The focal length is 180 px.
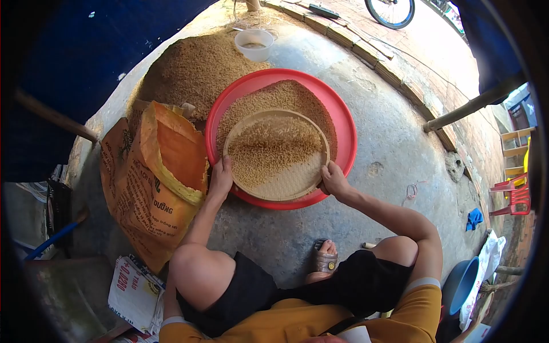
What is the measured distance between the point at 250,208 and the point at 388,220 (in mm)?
430

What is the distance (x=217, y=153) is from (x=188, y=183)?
0.170 metres

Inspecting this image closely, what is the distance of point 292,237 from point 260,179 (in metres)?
0.276

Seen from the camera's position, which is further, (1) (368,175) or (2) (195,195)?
(1) (368,175)

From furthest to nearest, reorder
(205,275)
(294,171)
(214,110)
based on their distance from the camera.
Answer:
(214,110), (294,171), (205,275)

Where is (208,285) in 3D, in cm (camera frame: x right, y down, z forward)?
(-9.2, 16.4, 20.1)

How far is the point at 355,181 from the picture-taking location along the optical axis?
0.617m

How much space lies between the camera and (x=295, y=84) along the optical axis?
1.854 ft

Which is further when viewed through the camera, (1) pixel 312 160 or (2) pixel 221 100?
(2) pixel 221 100

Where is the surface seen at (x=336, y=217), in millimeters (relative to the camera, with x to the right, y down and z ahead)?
(230, 170, 589)

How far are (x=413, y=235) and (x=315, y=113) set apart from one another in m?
0.498

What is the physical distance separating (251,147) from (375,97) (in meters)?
0.692

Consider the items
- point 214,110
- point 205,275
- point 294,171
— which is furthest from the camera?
point 214,110

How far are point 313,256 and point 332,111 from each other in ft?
1.677

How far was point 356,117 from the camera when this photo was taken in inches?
26.60

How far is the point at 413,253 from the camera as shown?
0.201 metres

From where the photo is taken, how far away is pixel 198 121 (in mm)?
591

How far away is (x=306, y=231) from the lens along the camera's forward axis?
0.579 metres

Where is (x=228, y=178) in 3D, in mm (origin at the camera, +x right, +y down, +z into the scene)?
(-99, 17, 385)

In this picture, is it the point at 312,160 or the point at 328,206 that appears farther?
the point at 328,206

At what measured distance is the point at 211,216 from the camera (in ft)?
1.204

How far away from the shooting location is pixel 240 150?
0.443 metres

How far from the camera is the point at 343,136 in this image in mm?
544
